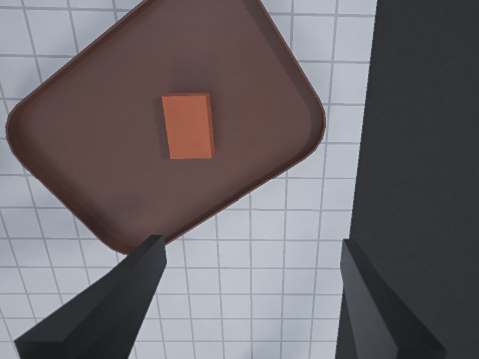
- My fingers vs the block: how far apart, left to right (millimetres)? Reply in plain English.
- Close to 75 millimetres left.
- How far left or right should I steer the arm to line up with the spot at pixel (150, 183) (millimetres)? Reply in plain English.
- Just about 128 millimetres left.
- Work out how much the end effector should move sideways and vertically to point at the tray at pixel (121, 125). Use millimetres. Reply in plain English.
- Adjust 148 millimetres left and 6 millimetres up.
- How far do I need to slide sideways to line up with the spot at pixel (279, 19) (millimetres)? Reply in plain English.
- About 10 millimetres right.
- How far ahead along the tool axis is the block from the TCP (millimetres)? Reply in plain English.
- About 191 millimetres along the axis.
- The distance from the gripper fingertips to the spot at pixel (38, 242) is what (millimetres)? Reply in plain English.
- Roughly 365 millimetres.
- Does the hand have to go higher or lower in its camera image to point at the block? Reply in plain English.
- Camera frame says up.
